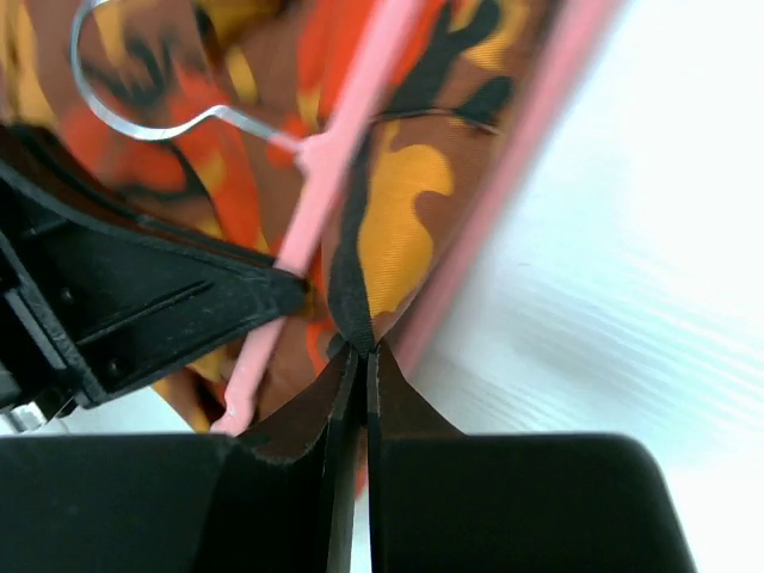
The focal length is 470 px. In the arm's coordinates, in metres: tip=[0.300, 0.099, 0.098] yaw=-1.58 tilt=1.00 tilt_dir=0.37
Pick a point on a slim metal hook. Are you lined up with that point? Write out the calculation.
Slim metal hook: at (223, 112)
Going straight down, the gripper lands at: (457, 334)
Gap right in the picture ≈ -0.118 m
Gap up in the picture ≈ 0.116 m
Picture right, in the arm's axes = (cos(yaw), sin(yaw)) = (cos(-1.58), sin(-1.58)) = (-0.009, -1.000)
Picture up, in the arm's axes = (-sin(yaw), cos(yaw)) = (1.000, -0.009)
Move = gap right × picture right + gap up × picture up = -0.118 × (-0.009, -1.000) + 0.116 × (1.000, -0.009) = (0.117, 0.117) m
Target = tip + move = (0.300, 0.099) + (0.117, 0.117) = (0.417, 0.216) m
Length of the move = √(0.117² + 0.117²) = 0.165 m
Lined up (within 0.02 m)? 0.165 ≥ 0.02, so no
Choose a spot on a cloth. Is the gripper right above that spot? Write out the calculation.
Cloth: at (162, 60)
Going straight down, the gripper lands at: (457, 334)
Gap right in the picture ≈ -0.158 m
Gap up in the picture ≈ 0.153 m
Picture right, in the arm's axes = (cos(yaw), sin(yaw)) = (cos(-1.58), sin(-1.58)) = (-0.009, -1.000)
Picture up, in the arm's axes = (-sin(yaw), cos(yaw)) = (1.000, -0.009)
Move = gap right × picture right + gap up × picture up = -0.158 × (-0.009, -1.000) + 0.153 × (1.000, -0.009) = (0.154, 0.157) m
Target = tip + move = (0.300, 0.099) + (0.154, 0.157) = (0.454, 0.256) m
Length of the move = √(0.154² + 0.157²) = 0.220 m
Lined up (within 0.02 m)? 0.220 ≥ 0.02, so no
